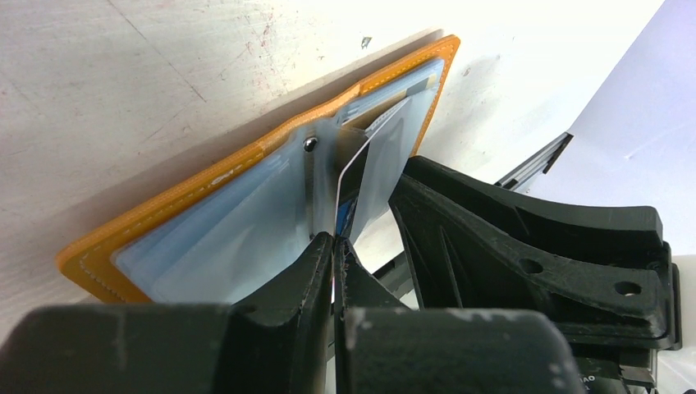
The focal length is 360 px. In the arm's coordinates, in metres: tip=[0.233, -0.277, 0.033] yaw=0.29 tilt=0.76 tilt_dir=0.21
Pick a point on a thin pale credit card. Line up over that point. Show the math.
Thin pale credit card: at (354, 160)
Spot straight below the gripper: (318, 227)
Error right in the image: about 0.016 m
Error up in the image: about 0.034 m
Image right, in the arm's axes = (cos(yaw), sin(yaw)) = (cos(0.29), sin(0.29)) = (0.958, 0.286)
Image up, in the arm's axes = (-sin(yaw), cos(yaw)) = (-0.286, 0.958)
Move = error right * image right + error up * image up = 0.016 * (0.958, 0.286) + 0.034 * (-0.286, 0.958) = (0.006, 0.037) m
Goal = tip + move = (0.233, -0.277) + (0.006, 0.037) = (0.239, -0.240) m
Distance to move = sqrt(0.006^2 + 0.037^2) = 0.037 m
Already lined up (within 0.02 m)? 0.037 >= 0.02, so no
